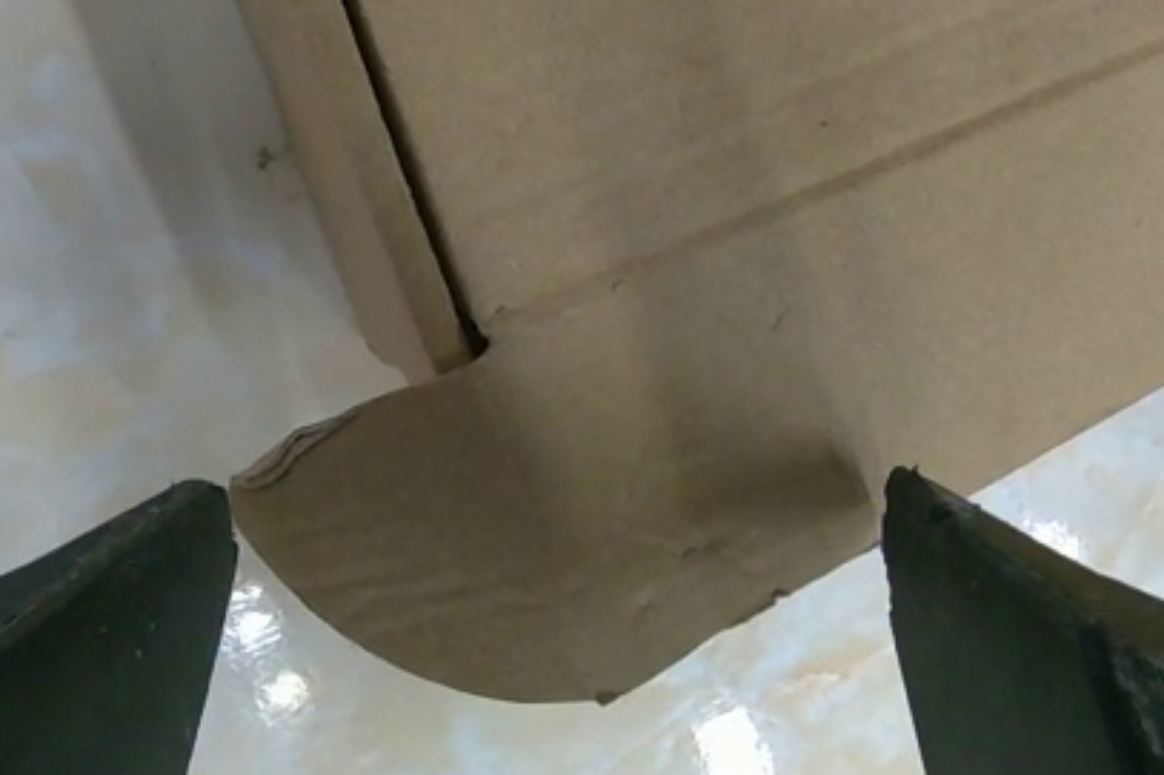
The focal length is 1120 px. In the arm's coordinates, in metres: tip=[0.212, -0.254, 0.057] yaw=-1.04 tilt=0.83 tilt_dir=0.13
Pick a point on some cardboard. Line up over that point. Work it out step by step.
Cardboard: at (850, 72)
Going straight down, the gripper lands at: (550, 505)
Error right in the image ~ 0.035 m
Error up in the image ~ 0.056 m
Image right, in the arm's axes = (cos(yaw), sin(yaw)) = (cos(-1.04), sin(-1.04)) = (0.506, -0.862)
Image up, in the arm's axes = (-sin(yaw), cos(yaw)) = (0.862, 0.506)
Move = error right * image right + error up * image up = 0.035 * (0.506, -0.862) + 0.056 * (0.862, 0.506) = (0.066, -0.002) m
New position = tip + move = (0.212, -0.254) + (0.066, -0.002) = (0.278, -0.256) m
Length of the move = sqrt(0.066**2 + (-0.002)**2) = 0.066 m
Lined up before the move (within 0.02 m)? 0.066 >= 0.02, so no
